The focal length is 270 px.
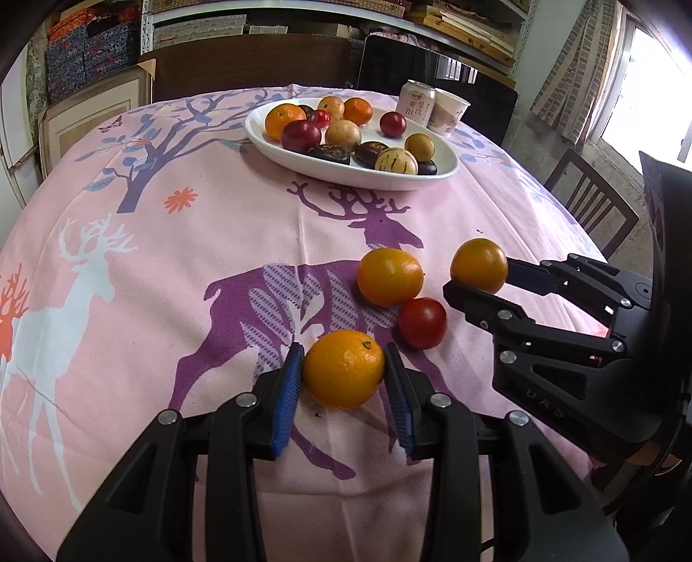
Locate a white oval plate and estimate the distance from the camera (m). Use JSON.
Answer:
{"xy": [303, 167], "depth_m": 0.207}

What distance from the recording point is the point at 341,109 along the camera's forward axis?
12.27 inches

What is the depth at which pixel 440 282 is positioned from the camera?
190 mm

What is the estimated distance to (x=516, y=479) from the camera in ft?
0.141

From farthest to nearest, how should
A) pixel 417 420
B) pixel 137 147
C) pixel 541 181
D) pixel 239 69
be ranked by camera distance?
pixel 541 181
pixel 239 69
pixel 137 147
pixel 417 420

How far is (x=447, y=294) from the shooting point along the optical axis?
0.154m

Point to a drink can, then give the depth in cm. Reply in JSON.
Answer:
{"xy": [416, 103], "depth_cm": 36.7}

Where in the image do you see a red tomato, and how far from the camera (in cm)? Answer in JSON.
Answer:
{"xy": [423, 323], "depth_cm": 14.2}

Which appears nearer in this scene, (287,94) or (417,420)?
(417,420)

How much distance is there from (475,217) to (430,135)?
155mm

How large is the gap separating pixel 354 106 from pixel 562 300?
0.363 meters

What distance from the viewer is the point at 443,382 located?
0.142 metres

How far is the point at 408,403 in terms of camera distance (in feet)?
0.259

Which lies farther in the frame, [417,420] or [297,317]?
[297,317]

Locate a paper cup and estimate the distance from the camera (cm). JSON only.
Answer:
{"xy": [450, 111], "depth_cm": 38.0}

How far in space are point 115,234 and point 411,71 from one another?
2.822 m

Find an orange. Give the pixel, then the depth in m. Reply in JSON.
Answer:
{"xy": [344, 368], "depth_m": 0.103}

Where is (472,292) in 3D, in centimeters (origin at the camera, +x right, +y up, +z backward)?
(7.2, -0.4, -13.5)

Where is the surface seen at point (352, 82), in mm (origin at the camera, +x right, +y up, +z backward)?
(46, 896, -930)

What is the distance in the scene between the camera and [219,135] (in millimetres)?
273

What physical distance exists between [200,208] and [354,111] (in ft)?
0.867

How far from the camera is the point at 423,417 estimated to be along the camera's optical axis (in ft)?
0.240
